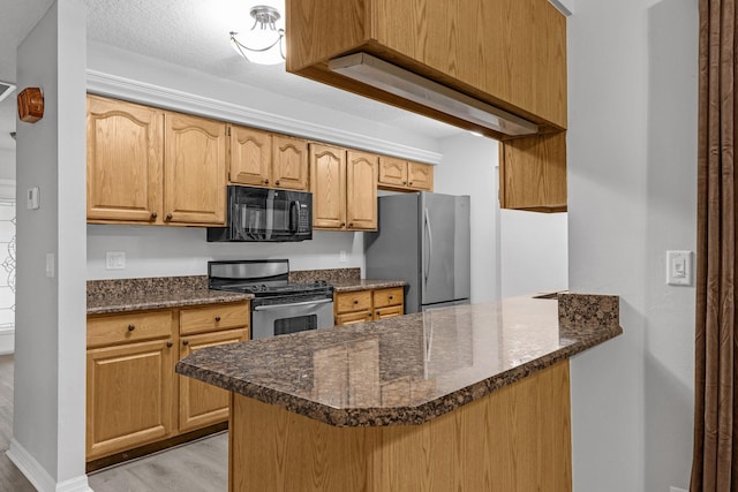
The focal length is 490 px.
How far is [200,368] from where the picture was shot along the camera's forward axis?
3.82 feet

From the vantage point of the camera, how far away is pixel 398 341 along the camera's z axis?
1.47 m

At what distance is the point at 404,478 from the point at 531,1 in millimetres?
1533

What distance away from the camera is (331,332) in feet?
5.41

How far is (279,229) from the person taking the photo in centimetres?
378

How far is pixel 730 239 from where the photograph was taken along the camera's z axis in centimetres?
146

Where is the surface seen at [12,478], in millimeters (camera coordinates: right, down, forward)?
(-1854, 1210, 2539)

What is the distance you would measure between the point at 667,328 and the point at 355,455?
128 cm

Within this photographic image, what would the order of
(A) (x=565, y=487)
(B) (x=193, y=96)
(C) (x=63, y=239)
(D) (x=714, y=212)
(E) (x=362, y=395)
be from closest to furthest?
(E) (x=362, y=395), (D) (x=714, y=212), (A) (x=565, y=487), (C) (x=63, y=239), (B) (x=193, y=96)

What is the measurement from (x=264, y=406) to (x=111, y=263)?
247 cm

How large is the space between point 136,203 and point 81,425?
4.33ft

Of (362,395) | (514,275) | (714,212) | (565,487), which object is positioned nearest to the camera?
(362,395)

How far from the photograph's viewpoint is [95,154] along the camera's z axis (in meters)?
2.86

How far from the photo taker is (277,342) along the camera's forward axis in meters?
1.47

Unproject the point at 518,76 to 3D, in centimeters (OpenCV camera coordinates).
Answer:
(48, -55, 159)

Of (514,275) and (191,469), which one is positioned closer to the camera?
(191,469)

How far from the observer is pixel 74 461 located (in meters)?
2.31

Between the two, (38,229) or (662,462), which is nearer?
(662,462)

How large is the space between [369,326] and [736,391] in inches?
45.0

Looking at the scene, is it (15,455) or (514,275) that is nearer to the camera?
(15,455)

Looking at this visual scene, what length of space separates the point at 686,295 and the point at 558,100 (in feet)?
2.69

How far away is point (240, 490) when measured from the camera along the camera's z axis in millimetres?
1295

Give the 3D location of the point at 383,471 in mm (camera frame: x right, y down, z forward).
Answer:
(28, 441, 955)
